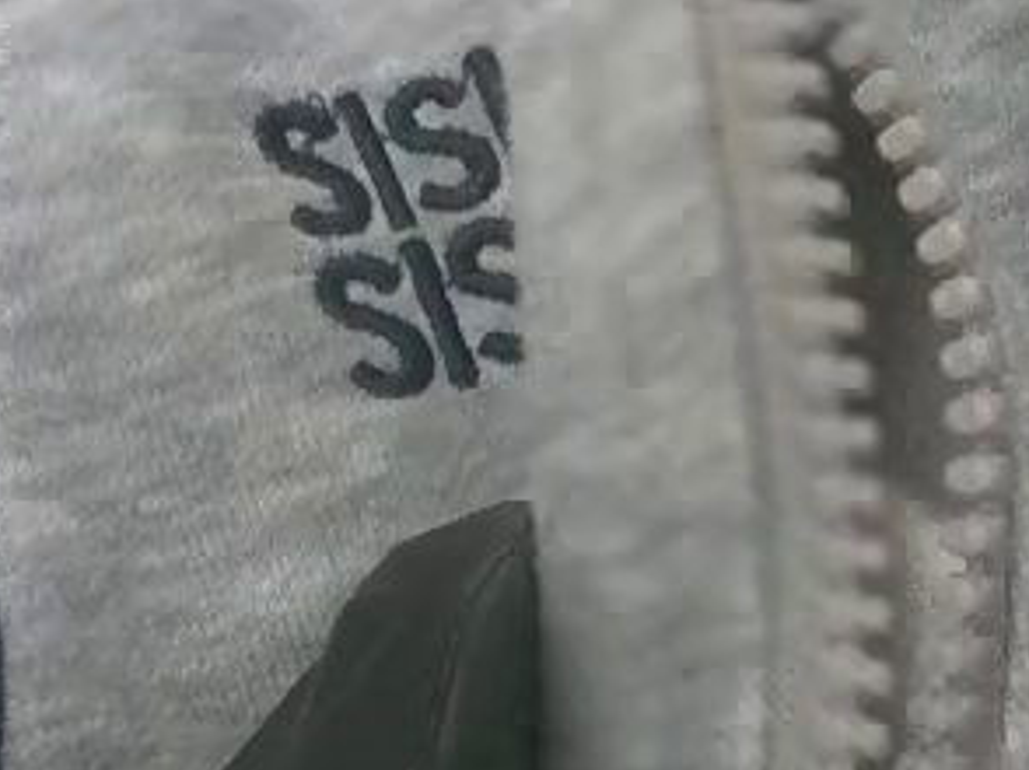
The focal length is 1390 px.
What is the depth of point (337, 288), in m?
0.102
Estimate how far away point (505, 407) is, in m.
0.101
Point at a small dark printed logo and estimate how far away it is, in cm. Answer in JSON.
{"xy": [421, 288], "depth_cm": 10.2}
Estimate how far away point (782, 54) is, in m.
0.086
